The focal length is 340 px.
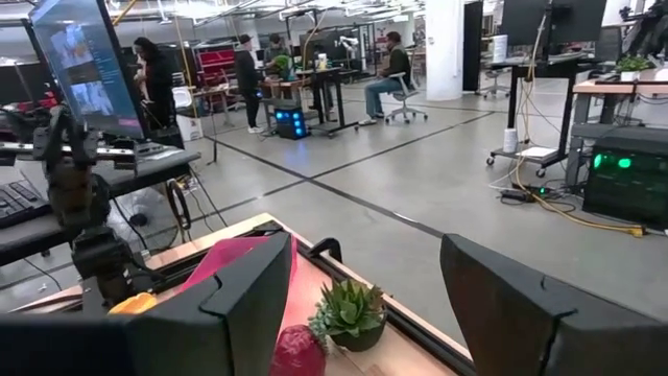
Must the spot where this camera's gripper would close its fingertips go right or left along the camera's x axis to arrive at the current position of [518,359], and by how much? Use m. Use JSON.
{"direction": "right", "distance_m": 0.027}

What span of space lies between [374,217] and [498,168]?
4.806 ft

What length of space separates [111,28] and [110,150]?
532mm

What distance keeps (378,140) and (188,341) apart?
462.0cm

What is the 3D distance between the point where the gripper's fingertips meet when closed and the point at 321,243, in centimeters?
65.6

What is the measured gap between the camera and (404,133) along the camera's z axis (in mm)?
4748

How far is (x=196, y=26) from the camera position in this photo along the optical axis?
5158 mm

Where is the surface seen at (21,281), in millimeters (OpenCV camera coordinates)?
(-2059, 601, 2221)

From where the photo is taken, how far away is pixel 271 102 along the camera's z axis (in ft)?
17.92

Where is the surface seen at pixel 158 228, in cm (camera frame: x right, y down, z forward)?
(-129.8, 28.1, 249.4)

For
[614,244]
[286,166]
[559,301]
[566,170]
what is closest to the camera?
[559,301]

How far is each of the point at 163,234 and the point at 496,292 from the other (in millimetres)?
2691

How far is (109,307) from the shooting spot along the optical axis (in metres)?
0.66

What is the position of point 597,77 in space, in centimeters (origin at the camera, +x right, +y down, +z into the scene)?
(193.7, -82.5, 247.9)

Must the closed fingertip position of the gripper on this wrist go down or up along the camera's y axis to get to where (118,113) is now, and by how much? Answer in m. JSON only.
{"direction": "up", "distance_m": 0.244}

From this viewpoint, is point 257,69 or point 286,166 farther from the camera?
point 257,69

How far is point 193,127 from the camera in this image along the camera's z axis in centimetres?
557.2

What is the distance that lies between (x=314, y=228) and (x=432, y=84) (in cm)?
452.4

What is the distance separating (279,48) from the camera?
17.685 feet

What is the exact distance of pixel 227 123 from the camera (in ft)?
20.08

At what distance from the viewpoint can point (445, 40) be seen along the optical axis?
5.75m

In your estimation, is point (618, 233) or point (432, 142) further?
point (432, 142)

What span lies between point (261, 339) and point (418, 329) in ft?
1.69

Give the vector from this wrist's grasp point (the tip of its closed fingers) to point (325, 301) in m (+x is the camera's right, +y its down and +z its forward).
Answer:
(-0.025, 0.152, 0.412)

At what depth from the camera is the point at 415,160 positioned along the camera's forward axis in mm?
3755

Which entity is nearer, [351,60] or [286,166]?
[286,166]

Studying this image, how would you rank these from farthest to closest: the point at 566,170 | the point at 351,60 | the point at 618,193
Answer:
the point at 351,60, the point at 566,170, the point at 618,193
